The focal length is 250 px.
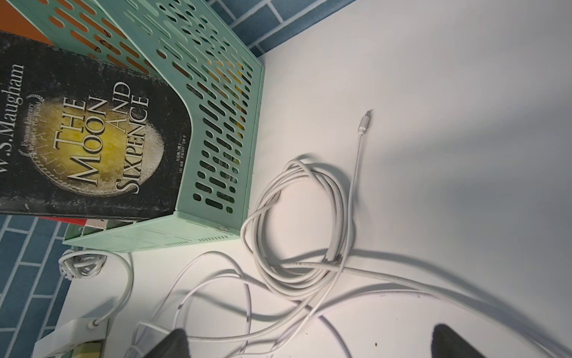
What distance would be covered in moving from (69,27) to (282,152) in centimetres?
25.1

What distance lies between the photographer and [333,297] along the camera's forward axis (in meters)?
0.218

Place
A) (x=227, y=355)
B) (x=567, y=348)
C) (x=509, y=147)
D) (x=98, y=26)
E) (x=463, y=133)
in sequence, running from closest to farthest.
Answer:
(x=567, y=348) → (x=509, y=147) → (x=463, y=133) → (x=227, y=355) → (x=98, y=26)

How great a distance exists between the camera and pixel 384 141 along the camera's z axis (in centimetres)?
24.3

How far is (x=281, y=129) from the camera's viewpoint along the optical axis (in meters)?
0.339

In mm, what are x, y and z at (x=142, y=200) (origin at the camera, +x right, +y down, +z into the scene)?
(-154, 23, 281)

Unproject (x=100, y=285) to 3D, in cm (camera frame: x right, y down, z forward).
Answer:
(-35.2, 19.1, 49.2)

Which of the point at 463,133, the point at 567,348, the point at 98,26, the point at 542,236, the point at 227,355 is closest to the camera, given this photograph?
the point at 567,348

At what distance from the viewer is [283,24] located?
413 millimetres

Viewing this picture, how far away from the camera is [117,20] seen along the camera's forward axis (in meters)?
0.239

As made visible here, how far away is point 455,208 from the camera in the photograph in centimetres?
18.4

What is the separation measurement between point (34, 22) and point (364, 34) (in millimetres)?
342

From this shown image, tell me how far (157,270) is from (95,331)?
0.133 m

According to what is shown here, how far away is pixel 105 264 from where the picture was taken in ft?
1.688

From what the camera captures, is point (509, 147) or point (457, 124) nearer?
point (509, 147)

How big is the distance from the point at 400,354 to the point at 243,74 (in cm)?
35.4

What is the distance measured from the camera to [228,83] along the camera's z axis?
33.8 centimetres

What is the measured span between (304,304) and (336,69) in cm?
26.0

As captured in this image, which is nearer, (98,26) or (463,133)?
(463,133)

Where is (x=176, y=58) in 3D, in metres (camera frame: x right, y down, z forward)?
(-0.114, -0.118, 0.281)

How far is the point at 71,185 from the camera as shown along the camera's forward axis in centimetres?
25.5

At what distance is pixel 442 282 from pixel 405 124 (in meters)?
0.135

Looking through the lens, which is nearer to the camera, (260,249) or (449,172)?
(449,172)
